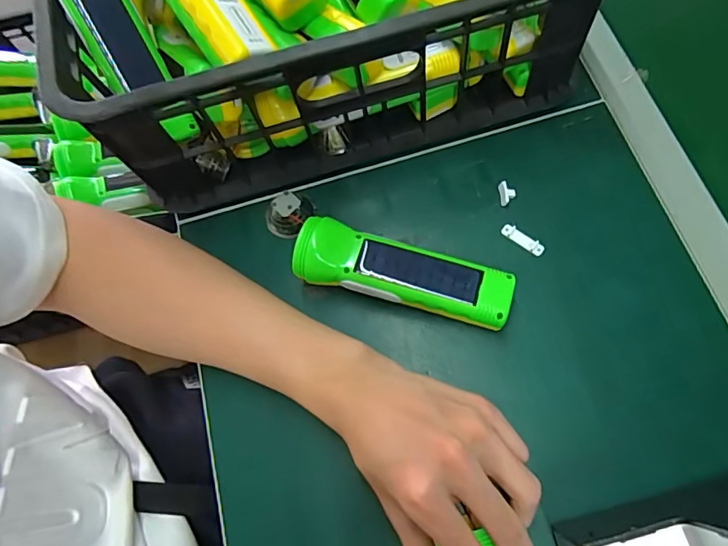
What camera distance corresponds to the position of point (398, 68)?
37.5 centimetres

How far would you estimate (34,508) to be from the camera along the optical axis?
32.9 cm

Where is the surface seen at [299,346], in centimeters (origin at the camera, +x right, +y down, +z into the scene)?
(-4.2, 4.9, 33.1)

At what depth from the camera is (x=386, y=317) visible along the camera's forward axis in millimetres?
386

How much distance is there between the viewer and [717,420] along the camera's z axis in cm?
31.6

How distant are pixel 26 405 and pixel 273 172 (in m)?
0.24

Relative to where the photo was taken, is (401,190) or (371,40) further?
(401,190)

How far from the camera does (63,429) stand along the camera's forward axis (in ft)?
1.15

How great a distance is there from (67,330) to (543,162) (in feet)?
1.98

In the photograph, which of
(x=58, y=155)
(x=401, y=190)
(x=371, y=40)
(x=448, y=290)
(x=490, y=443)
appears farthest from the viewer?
(x=58, y=155)

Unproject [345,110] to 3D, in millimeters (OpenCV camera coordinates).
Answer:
(-13, -125, 377)

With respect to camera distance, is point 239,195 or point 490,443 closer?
point 490,443

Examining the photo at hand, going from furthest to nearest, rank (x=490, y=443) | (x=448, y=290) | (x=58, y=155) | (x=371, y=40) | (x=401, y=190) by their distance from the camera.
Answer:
(x=58, y=155) > (x=401, y=190) > (x=448, y=290) > (x=371, y=40) > (x=490, y=443)

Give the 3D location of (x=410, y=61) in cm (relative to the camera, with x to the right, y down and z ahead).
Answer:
(3.6, -16.2, 37.1)

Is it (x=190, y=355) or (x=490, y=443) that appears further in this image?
(x=190, y=355)

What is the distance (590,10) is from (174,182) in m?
0.35

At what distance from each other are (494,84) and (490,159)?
0.07m

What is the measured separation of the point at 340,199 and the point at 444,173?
0.09 meters

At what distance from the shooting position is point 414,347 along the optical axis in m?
0.37

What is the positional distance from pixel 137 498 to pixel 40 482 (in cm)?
8.1

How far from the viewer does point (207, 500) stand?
0.41 metres

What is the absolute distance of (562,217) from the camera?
15.53 inches

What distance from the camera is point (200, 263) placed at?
362mm
